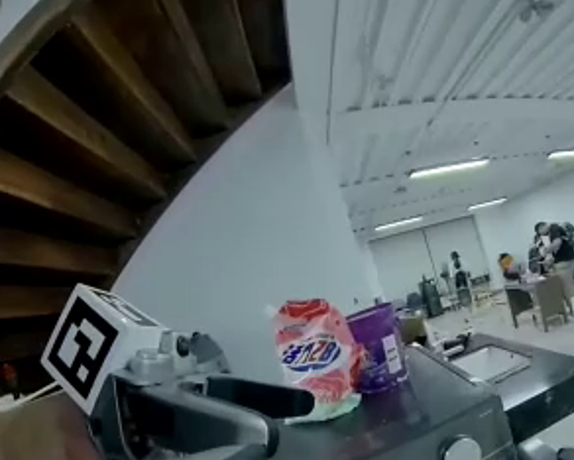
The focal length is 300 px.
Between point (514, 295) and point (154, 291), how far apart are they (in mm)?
4106

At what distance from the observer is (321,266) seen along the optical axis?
71.02 inches

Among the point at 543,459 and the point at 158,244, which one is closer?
the point at 543,459

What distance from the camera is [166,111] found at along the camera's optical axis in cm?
154.7

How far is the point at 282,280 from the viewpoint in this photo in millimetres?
1794

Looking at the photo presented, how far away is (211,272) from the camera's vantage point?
182.5 cm

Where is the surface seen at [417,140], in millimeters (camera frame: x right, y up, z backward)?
(1415, 1097, -3266)

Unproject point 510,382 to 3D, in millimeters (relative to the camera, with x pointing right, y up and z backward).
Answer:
(765, -527, -748)

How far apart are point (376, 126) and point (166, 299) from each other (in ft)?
7.532

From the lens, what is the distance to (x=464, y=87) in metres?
2.354

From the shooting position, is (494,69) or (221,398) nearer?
(221,398)

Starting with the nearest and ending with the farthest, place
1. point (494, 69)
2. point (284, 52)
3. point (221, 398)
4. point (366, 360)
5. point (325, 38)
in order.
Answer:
point (221, 398)
point (366, 360)
point (325, 38)
point (284, 52)
point (494, 69)

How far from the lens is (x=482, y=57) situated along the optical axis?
6.453ft

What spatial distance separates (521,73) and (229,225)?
2.738 m

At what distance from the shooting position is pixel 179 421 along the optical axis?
160mm

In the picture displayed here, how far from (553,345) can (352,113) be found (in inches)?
128.93

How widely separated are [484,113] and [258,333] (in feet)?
9.892

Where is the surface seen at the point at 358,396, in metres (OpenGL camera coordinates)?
(0.127, -0.334, -0.533)

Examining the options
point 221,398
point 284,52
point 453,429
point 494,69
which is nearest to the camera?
point 221,398

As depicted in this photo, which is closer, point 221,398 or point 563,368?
point 221,398

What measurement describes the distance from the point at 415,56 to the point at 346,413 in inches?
92.60

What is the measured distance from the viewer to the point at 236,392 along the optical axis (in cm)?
24.3

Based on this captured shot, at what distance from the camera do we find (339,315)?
0.534 metres
